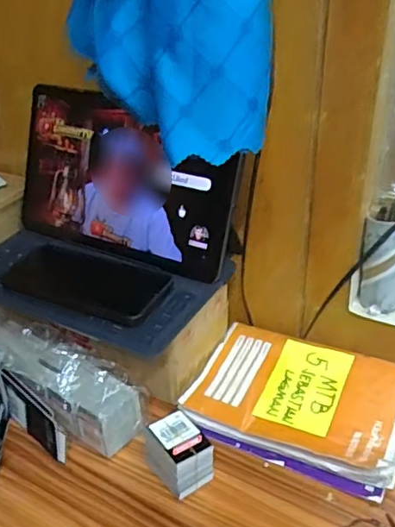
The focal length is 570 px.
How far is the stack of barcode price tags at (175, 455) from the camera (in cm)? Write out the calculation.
Opposite edges: (153, 422), (203, 485)
Real size: about 7.2 cm
Size in pixels = sqrt((203 - 153)^2 + (485 - 422)^2) = 80 px
Depth = focal length * real size / size in pixels = 570 * 7.2 / 80 = 51.3 cm
